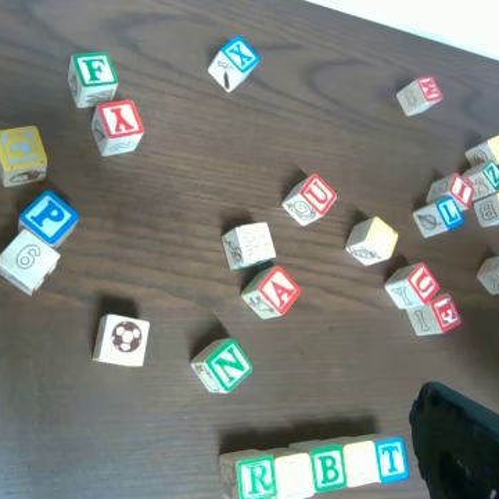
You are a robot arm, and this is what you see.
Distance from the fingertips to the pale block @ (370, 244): 35 centimetres.
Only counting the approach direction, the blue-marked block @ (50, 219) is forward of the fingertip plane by 21 centimetres.
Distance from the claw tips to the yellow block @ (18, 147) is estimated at 27 centimetres.
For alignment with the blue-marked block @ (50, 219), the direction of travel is left.
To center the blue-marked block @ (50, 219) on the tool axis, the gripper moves 10 centimetres left and 4 centimetres down.
